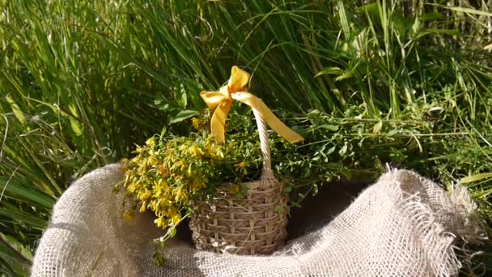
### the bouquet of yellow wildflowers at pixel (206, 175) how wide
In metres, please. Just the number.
0.26

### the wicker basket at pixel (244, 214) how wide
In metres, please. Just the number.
0.14

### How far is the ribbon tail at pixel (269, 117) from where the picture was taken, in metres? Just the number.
1.45

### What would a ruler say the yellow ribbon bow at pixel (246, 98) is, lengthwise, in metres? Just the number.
0.18

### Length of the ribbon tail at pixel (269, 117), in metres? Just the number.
0.13

